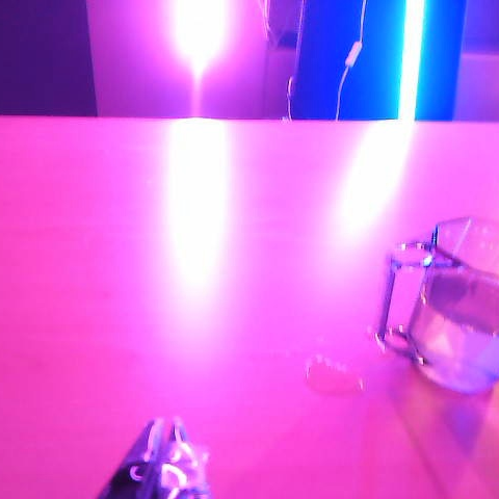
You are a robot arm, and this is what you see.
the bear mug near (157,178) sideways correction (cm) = no bear mug visible
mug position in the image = (468,306)
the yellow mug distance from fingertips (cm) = can't see any yellow mug
